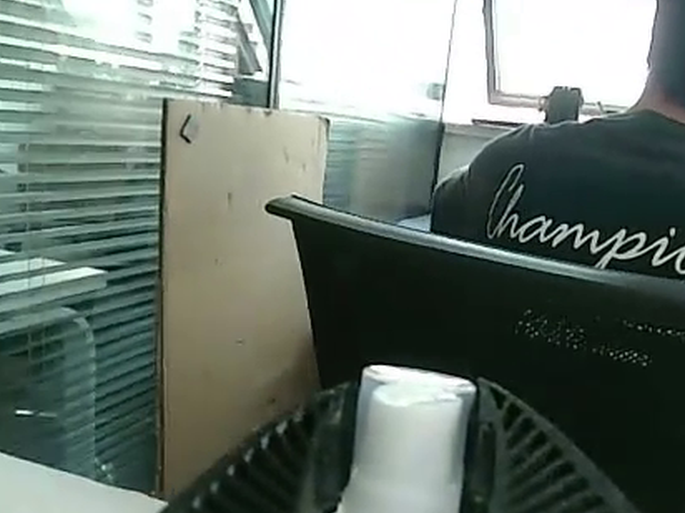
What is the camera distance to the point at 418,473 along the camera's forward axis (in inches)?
4.96

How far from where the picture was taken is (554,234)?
705 millimetres

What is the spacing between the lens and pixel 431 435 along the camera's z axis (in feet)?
0.413

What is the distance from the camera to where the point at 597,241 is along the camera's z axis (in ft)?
2.253

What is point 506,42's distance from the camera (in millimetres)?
2101

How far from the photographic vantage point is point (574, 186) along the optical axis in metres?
0.703

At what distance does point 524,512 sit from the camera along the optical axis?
9.7 centimetres

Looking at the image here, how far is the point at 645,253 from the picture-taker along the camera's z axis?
66.8 centimetres
